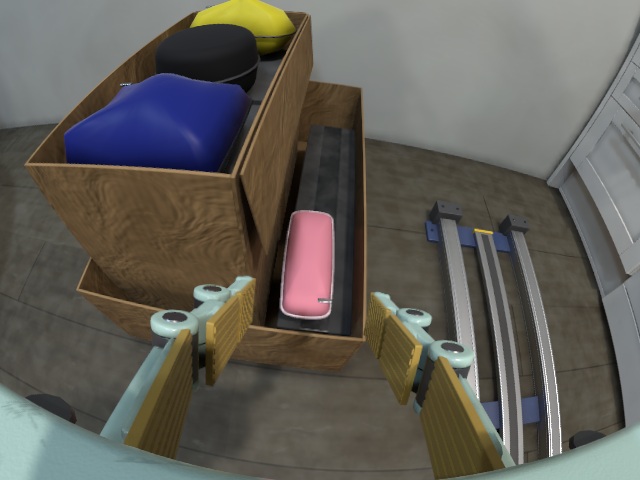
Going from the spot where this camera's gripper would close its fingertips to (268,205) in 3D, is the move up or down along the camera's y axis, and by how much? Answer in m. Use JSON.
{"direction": "up", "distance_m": 0.086}

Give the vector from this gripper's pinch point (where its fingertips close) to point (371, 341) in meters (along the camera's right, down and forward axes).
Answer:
(0.039, 0.016, 0.000)

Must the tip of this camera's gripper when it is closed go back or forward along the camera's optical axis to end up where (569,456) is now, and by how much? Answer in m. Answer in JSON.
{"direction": "back", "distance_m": 0.168}

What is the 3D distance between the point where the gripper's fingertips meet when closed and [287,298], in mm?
248

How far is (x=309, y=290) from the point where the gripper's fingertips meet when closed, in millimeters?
248

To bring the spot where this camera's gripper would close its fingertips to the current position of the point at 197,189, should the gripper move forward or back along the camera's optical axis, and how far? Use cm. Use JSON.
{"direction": "forward", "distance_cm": 5.9}

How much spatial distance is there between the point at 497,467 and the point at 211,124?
12.27 inches

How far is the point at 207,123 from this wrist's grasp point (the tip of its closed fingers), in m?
0.206

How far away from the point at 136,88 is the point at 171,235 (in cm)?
17.5

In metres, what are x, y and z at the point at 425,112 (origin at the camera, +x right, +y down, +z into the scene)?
(0.316, -0.382, 0.851)

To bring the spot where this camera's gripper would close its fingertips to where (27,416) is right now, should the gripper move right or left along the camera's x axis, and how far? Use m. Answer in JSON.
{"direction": "left", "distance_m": 0.029}

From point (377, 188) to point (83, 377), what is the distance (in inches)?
33.01

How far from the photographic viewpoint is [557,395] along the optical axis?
0.492 m

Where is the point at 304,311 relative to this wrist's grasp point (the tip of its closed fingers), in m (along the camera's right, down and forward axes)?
(-0.016, 0.052, 0.243)

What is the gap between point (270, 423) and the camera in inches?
18.90

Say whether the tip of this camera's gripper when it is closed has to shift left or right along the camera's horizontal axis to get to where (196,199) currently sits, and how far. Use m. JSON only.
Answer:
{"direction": "left", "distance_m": 0.104}

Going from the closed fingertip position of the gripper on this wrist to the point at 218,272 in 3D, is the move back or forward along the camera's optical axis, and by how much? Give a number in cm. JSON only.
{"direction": "forward", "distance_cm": 18.0}

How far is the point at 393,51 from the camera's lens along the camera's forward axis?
2.321 feet

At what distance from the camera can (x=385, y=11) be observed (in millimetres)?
618

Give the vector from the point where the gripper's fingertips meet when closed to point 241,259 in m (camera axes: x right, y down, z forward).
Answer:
(-0.082, -0.028, 0.148)
